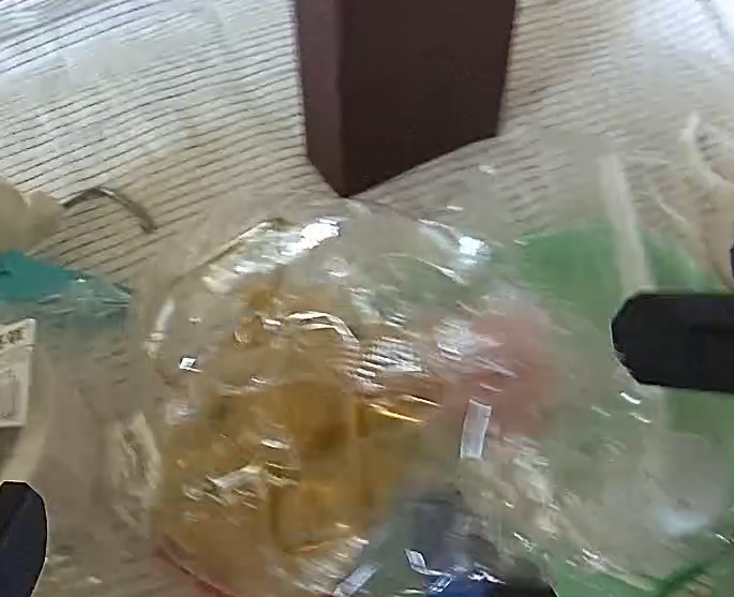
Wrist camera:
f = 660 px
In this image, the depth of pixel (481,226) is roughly 21.0cm.
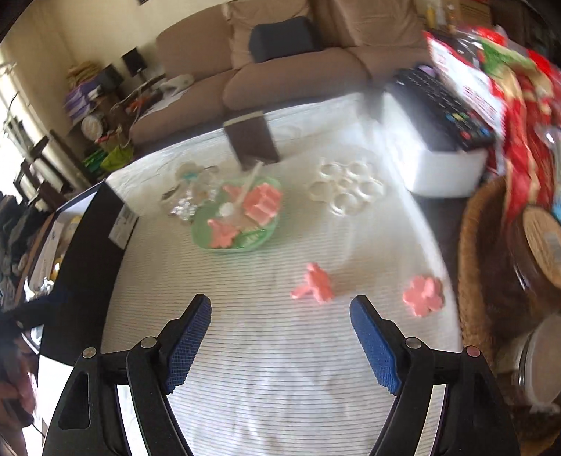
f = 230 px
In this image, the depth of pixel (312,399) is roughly 16.7cm.
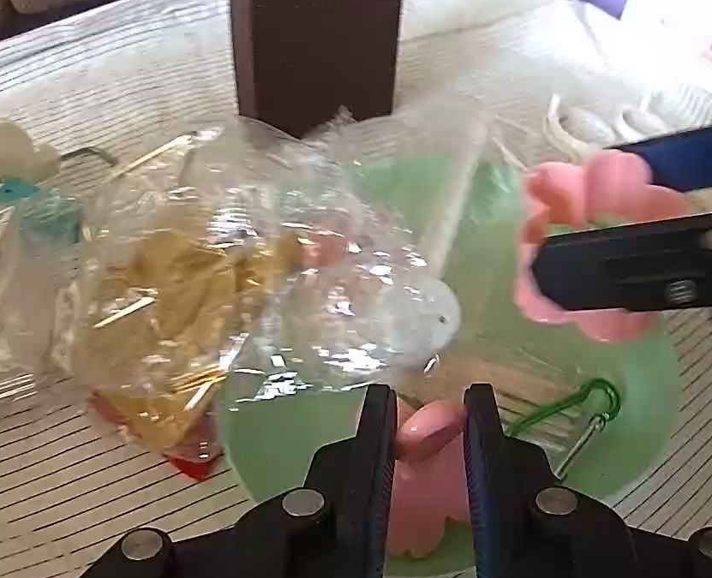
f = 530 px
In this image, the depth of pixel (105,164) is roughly 21.1cm.
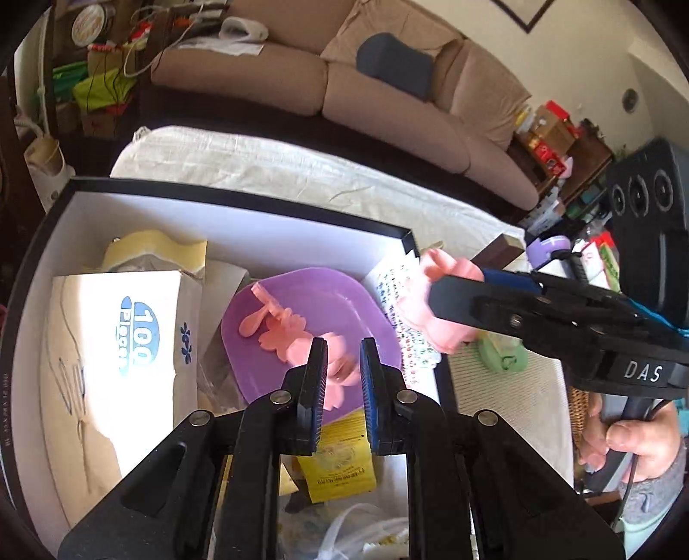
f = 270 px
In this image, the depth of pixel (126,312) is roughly 9.6cm.
